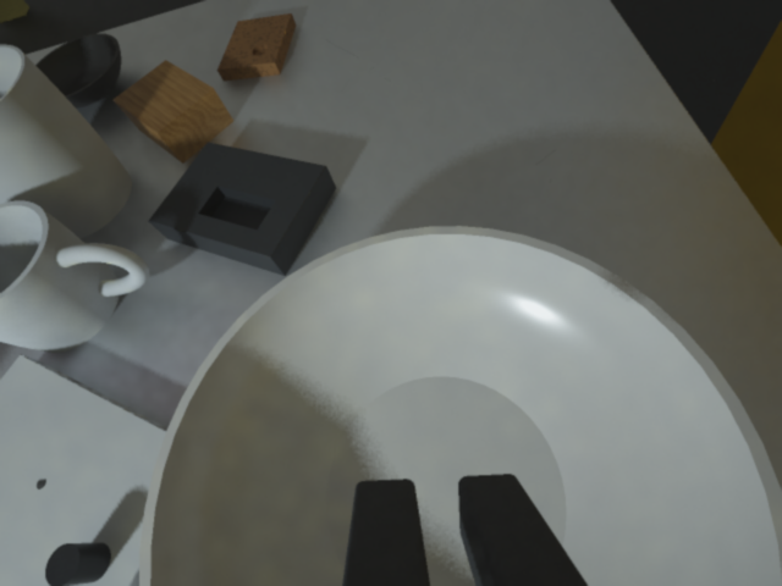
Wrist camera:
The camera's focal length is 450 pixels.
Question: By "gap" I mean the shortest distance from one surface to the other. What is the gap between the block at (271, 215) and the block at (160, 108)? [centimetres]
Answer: 2.9

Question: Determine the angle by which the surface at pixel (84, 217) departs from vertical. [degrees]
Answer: 7

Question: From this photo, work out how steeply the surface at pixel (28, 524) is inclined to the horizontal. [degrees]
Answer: 0

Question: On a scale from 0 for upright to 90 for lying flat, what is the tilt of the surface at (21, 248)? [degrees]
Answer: 5

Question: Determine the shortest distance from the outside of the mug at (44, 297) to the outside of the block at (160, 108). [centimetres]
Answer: 8.9

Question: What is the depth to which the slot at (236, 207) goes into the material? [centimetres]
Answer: 1.0

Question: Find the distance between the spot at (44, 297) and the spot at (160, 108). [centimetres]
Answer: 16.3

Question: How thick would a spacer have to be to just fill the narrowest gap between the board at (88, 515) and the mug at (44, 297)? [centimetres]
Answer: 0.4

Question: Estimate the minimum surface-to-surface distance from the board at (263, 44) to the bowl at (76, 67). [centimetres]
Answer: 9.2

